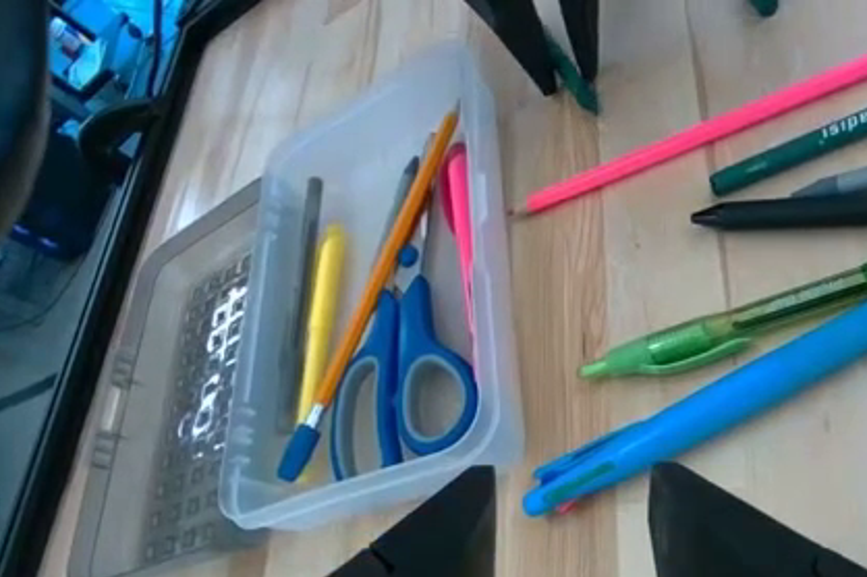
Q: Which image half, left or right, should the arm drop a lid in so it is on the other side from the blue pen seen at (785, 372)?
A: left
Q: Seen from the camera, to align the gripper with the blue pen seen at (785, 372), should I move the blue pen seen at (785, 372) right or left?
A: left
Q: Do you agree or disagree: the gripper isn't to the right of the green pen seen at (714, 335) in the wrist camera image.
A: agree
